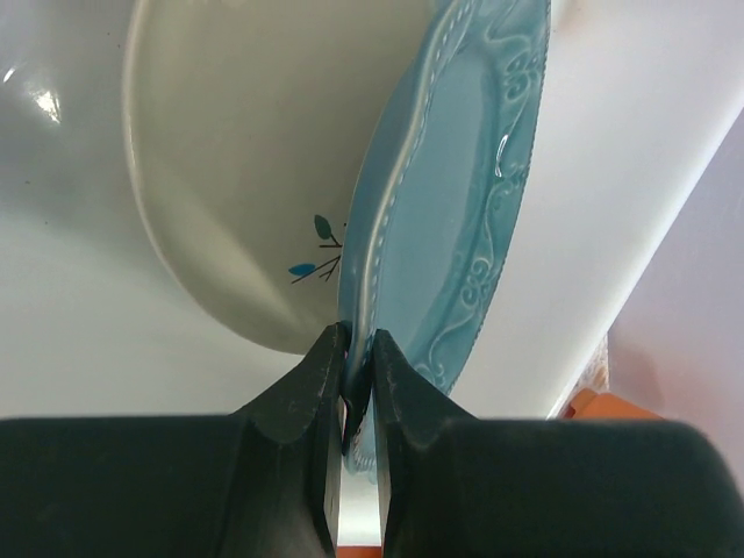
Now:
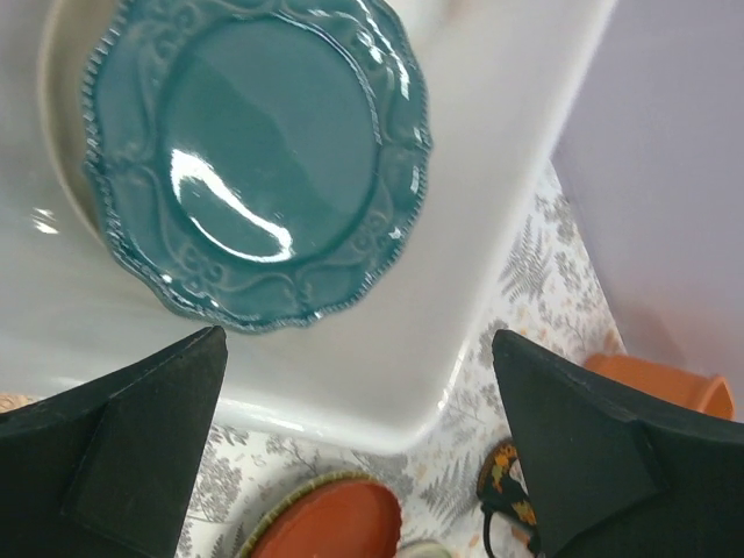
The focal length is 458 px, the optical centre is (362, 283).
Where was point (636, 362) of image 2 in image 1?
[626, 405]
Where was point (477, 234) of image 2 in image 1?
[573, 296]
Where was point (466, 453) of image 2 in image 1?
hidden
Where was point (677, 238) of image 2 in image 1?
[708, 299]
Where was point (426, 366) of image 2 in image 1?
hidden
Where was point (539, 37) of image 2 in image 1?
[675, 79]
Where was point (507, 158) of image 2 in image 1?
[620, 215]
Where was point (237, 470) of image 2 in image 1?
hidden
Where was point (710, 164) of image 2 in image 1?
out of view
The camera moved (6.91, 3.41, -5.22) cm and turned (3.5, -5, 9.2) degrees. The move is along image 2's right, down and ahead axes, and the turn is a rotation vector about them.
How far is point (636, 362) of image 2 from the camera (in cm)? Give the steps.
Match in image 1: (626, 405)
Lens distortion: small
Without the rotation = (626, 405) rotated by (-3.5, 5, -9.2) degrees = (707, 393)
Disparity in x = 707 - 636 = 71 px
Pixels from centre = 707 - 362 = 345 px
Depth = (focal length * move right - pixels from centre * move ahead) / disparity = (458 * 6.91 - 345 * (-5.22)) / 71 = (3164.78 - (-1800.9)) / 71 = 4965.68 / 71 = 69.9 cm
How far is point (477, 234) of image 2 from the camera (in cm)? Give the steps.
Match in image 1: (573, 296)
Lens distortion: small
Without the rotation = (573, 296) rotated by (-3.5, 5, -9.2) degrees = (625, 286)
Disparity in x = 625 - 477 = 148 px
Pixels from centre = 625 - 362 = 263 px
Depth = (focal length * move right - pixels from centre * move ahead) / disparity = (458 * 6.91 - 263 * (-5.22)) / 148 = (3164.78 - (-1372.86)) / 148 = 4537.64 / 148 = 30.7 cm
